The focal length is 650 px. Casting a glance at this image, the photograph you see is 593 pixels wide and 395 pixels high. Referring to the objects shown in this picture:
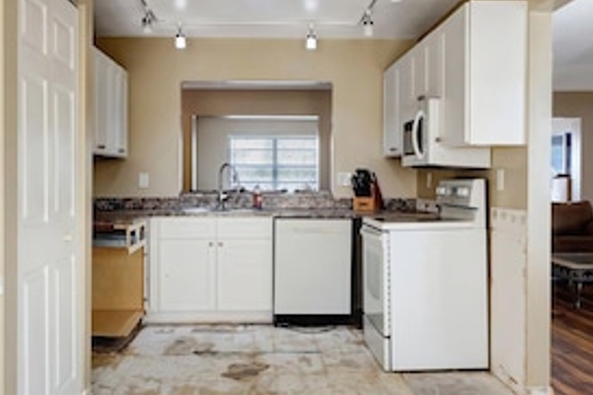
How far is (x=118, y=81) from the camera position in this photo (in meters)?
5.17

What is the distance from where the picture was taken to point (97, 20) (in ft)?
16.6

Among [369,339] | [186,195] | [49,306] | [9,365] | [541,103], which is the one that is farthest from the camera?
[186,195]

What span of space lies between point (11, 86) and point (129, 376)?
210 centimetres

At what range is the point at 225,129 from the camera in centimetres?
831

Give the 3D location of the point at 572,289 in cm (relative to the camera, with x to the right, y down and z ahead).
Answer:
(269, 89, 640)

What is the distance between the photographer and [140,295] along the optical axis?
16.6 feet

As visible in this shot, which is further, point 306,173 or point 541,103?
point 306,173

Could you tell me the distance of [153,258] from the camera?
16.8 ft

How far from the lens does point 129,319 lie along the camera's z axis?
4.72 meters

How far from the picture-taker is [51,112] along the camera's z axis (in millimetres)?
2793

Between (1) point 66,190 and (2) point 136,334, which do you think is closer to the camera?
(1) point 66,190

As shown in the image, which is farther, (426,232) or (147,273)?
(147,273)

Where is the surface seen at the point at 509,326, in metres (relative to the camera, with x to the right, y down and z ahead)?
(1.17, 0.71, 3.63)

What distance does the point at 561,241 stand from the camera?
7111 mm

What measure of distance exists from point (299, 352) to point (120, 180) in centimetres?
233

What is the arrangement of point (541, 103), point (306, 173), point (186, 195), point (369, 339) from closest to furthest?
point (541, 103) → point (369, 339) → point (186, 195) → point (306, 173)

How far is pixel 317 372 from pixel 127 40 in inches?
130

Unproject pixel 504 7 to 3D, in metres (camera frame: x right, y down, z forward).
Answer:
(1.10, -1.00, 3.42)

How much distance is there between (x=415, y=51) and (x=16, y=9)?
2.92 metres

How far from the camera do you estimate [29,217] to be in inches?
101

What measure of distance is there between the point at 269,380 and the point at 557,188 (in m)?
6.36

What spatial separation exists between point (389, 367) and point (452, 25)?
202 cm
